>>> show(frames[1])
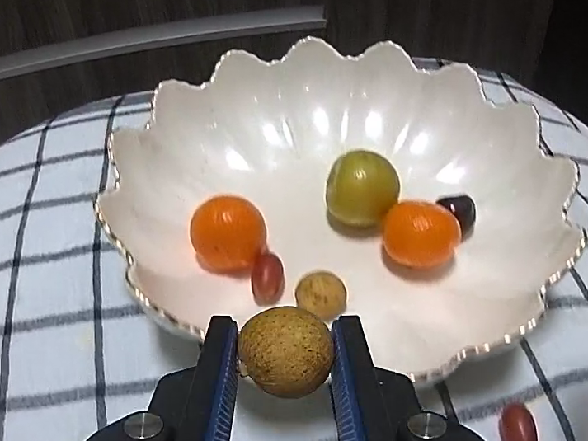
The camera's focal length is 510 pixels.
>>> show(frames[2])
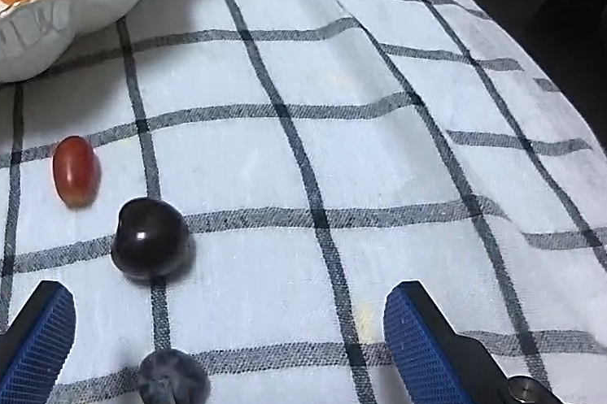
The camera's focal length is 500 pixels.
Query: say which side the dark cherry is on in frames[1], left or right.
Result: Right.
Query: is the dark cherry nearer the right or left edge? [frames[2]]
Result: Left.
